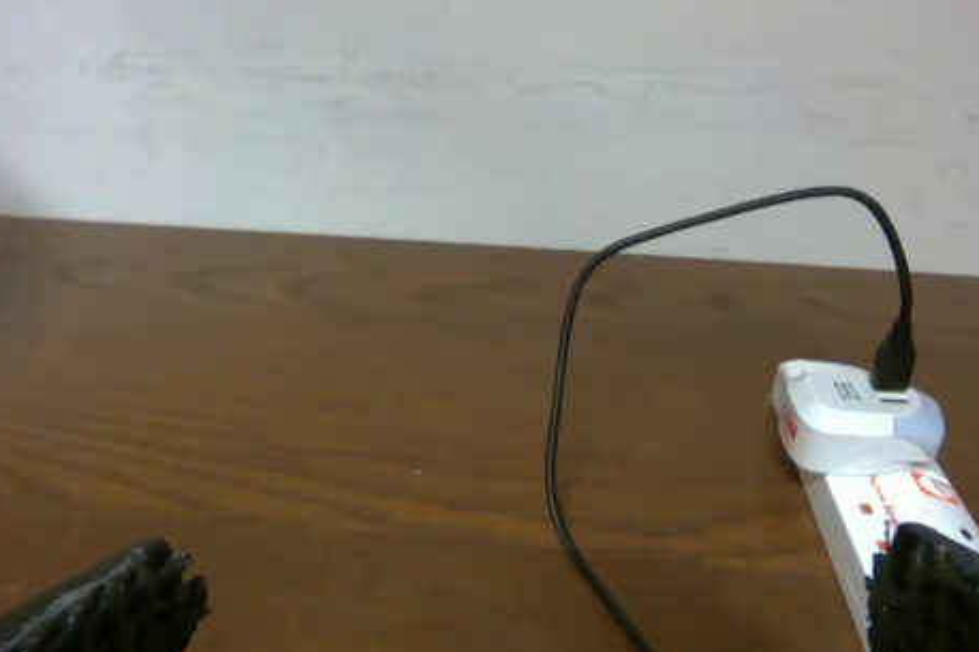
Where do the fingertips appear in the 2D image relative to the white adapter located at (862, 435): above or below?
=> below
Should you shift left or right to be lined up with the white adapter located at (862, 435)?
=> right
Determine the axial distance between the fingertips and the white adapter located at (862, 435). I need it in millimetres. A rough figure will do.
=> 210 mm
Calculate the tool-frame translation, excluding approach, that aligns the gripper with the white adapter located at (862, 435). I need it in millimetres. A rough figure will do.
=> right by 162 mm, then down by 104 mm
